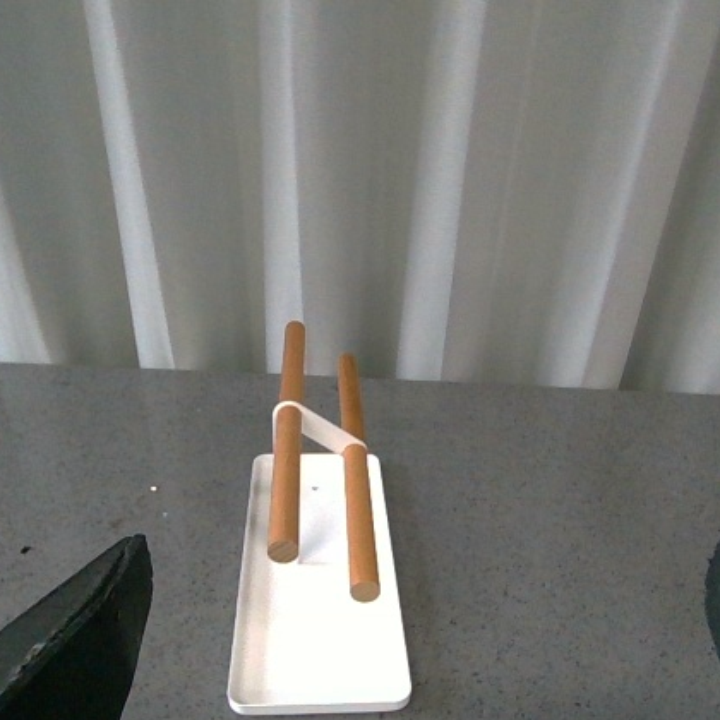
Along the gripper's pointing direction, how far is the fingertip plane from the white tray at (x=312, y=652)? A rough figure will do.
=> 22 centimeters
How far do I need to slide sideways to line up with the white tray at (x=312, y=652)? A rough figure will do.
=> left by 4 centimeters
